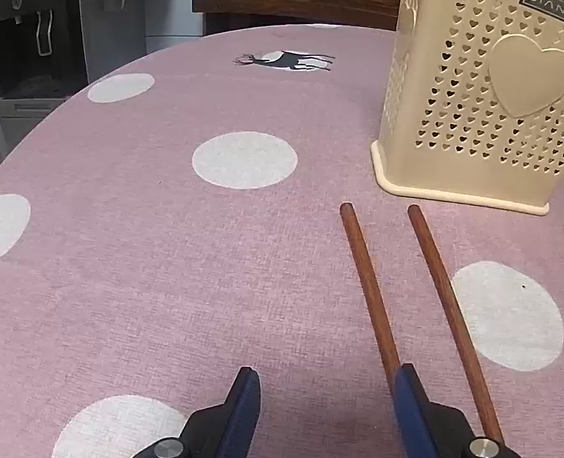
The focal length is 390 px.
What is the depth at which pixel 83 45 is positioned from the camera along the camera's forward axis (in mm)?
684

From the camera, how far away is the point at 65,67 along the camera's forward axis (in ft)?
2.309

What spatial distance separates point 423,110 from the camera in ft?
0.658

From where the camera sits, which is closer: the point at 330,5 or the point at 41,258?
the point at 41,258

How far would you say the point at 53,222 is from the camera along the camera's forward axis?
0.218m

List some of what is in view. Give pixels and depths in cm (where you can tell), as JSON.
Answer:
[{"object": "water dispenser", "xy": [32, 20]}, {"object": "cream perforated utensil holder", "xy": [500, 103], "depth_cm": 18.8}]

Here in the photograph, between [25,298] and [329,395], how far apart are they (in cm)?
16.5

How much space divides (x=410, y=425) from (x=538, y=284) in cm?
16.1

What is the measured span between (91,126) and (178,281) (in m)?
0.199

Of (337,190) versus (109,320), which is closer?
(109,320)

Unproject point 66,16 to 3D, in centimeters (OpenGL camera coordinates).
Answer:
(-43.8, 43.3, -61.0)

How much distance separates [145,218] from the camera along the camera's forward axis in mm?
220

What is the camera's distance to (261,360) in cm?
15.8

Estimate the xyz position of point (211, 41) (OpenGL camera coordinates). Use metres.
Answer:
(-0.097, 0.245, -0.464)

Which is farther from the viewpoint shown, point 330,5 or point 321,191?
point 330,5

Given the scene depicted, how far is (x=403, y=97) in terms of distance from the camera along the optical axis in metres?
0.204

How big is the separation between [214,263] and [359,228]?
0.265 feet

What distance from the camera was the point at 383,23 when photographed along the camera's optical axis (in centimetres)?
68.7
